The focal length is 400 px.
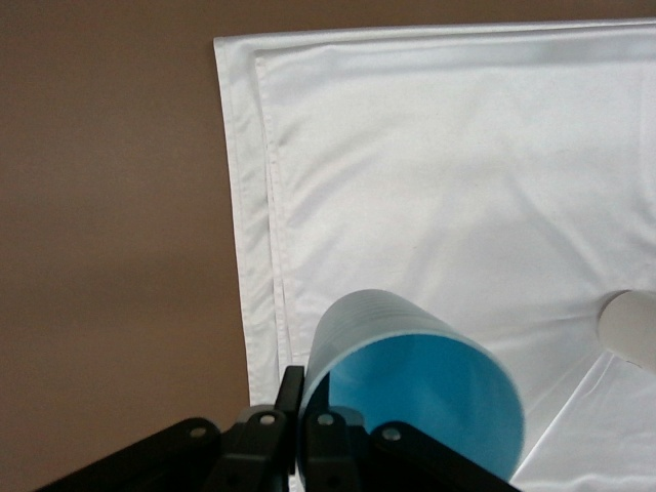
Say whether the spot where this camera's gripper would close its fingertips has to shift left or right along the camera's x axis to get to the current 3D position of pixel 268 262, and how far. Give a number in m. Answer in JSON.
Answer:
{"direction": "left", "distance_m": 0.065}

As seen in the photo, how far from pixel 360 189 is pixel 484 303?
215mm

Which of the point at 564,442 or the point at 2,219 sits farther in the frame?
the point at 564,442

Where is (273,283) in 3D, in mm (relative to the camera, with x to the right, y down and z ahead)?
(-70, 40, 480)

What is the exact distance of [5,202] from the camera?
44.5cm

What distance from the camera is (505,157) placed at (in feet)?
1.520

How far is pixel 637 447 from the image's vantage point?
559mm

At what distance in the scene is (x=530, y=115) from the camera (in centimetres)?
45.4

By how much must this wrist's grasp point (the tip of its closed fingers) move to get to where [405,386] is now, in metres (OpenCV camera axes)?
(0.049, 0.008, 0.040)

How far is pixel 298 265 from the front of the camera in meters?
0.476

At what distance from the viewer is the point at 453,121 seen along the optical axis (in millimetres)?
451

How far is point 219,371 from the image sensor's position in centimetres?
50.2

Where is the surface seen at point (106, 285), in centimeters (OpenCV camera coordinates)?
(-26.8, 4.2, 47.0)

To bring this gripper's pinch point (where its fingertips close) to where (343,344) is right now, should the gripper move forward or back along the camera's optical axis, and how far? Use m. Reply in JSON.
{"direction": "back", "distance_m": 0.031}

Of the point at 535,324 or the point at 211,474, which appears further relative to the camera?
the point at 535,324

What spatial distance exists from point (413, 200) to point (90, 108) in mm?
374

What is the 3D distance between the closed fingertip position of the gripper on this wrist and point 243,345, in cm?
35.1

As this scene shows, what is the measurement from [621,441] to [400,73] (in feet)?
1.917

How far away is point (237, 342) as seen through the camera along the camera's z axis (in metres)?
0.495

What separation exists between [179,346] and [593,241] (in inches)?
20.95

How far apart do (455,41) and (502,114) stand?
0.097 m

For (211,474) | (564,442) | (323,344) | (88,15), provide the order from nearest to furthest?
(211,474)
(323,344)
(88,15)
(564,442)

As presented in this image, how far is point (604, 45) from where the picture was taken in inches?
17.39

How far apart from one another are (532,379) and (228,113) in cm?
51.0

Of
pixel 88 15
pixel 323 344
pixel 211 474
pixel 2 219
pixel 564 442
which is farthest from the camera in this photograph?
pixel 564 442

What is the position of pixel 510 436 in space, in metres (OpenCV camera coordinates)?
(0.063, 0.065, 0.138)
